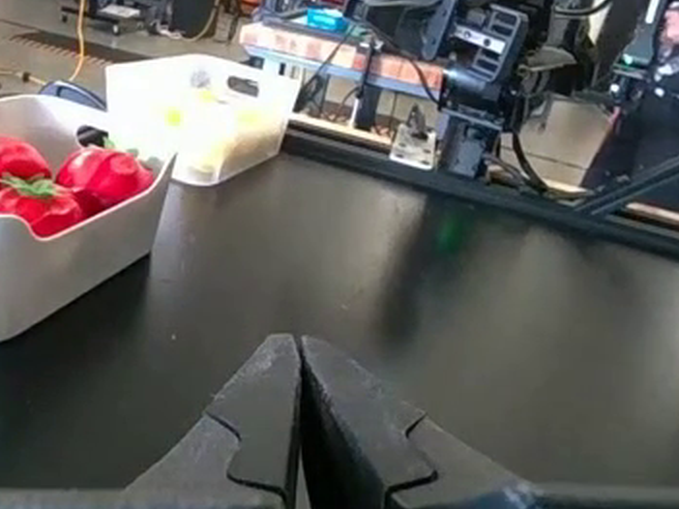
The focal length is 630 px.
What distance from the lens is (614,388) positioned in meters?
0.438

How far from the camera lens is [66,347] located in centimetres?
32.6

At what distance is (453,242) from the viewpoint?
600 mm

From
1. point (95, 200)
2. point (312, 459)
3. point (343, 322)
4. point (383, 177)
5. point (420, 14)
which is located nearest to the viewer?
point (312, 459)

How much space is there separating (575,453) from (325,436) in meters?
0.318

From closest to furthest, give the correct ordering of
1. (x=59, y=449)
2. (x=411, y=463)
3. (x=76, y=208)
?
(x=411, y=463)
(x=59, y=449)
(x=76, y=208)

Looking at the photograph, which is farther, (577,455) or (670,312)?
(670,312)

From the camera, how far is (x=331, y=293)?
18.06 inches

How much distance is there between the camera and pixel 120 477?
26.0 centimetres

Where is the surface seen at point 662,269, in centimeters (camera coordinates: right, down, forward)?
(31.3, 1.6, 66.6)

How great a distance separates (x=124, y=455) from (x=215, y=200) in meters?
0.321

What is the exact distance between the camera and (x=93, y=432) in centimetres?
27.7

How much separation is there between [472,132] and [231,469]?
2.294ft

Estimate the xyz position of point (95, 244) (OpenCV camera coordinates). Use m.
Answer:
(-0.148, -0.006, 0.363)

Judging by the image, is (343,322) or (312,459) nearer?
(312,459)

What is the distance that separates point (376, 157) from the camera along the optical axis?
0.736 m

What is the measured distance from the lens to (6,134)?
0.440 metres

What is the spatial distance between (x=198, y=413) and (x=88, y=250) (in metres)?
0.123

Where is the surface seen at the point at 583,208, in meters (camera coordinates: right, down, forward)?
(0.259, -0.050, 0.723)

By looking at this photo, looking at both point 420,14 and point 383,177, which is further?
point 383,177

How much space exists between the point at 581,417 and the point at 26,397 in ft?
1.036

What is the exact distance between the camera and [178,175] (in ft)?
1.888

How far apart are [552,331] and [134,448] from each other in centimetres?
32.6
